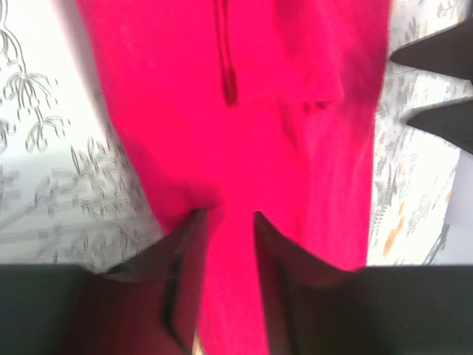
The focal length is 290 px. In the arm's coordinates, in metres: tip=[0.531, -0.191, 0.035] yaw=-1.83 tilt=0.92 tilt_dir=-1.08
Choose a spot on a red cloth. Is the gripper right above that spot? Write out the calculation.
Red cloth: pixel (271, 138)
Spot straight below the gripper: (218, 210)
Offset right in the image ≈ 0.040 m
Offset up in the image ≈ 0.034 m
Image right, in the arm's axes = (cos(yaw), sin(yaw)) = (cos(-1.83), sin(-1.83)) = (-0.256, -0.967)
Image up, in the arm's axes = (-sin(yaw), cos(yaw)) = (0.967, -0.256)
Move = offset right * image right + offset up * image up = 0.040 * (-0.256, -0.967) + 0.034 * (0.967, -0.256) = (0.023, -0.047) m
New position = tip + move = (0.531, -0.191) + (0.023, -0.047) = (0.554, -0.238) m
Length of the move = sqrt(0.023^2 + (-0.047)^2) = 0.052 m
Lined up (within 0.02 m)? 0.052 >= 0.02, so no
